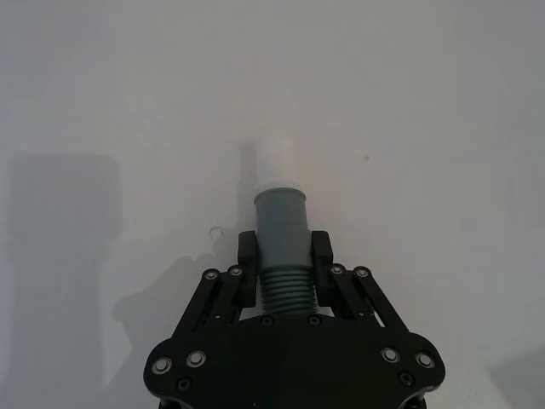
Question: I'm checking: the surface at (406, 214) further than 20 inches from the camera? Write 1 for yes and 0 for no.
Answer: 0

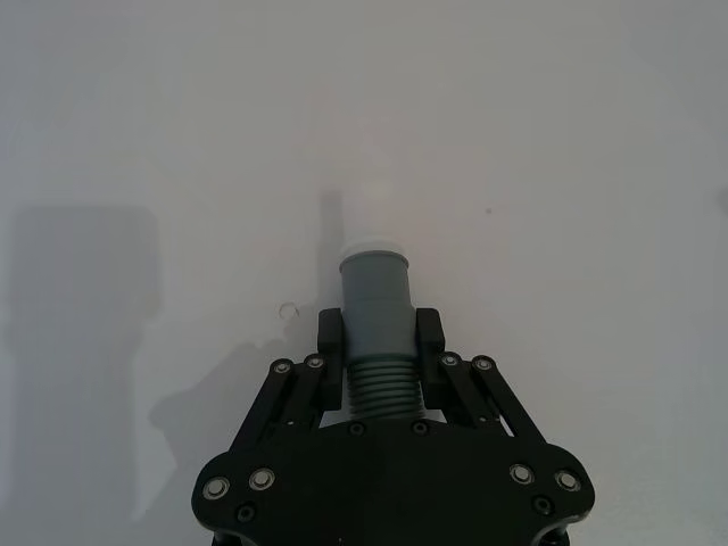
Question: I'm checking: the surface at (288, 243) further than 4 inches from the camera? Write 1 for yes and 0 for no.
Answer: 1

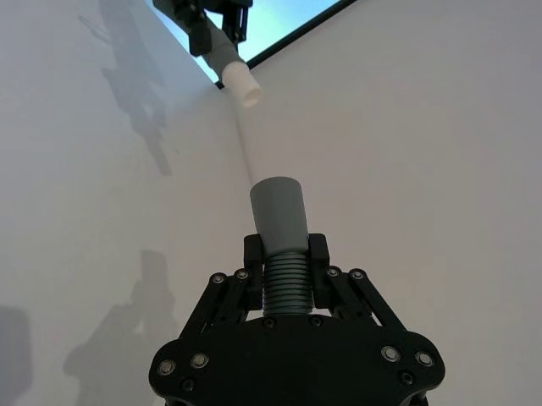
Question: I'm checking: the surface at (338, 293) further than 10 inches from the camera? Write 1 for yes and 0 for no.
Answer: 0

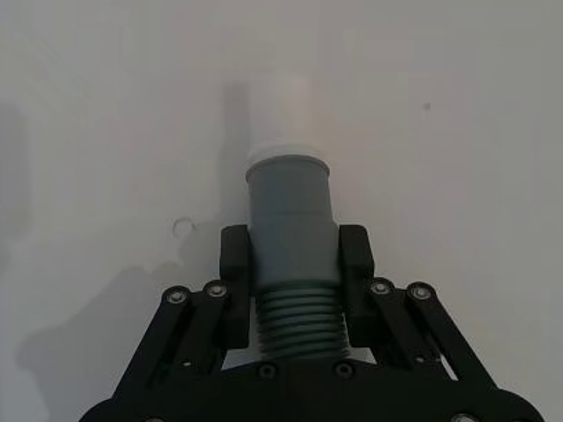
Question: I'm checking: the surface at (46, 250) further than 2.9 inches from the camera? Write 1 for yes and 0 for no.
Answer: 1

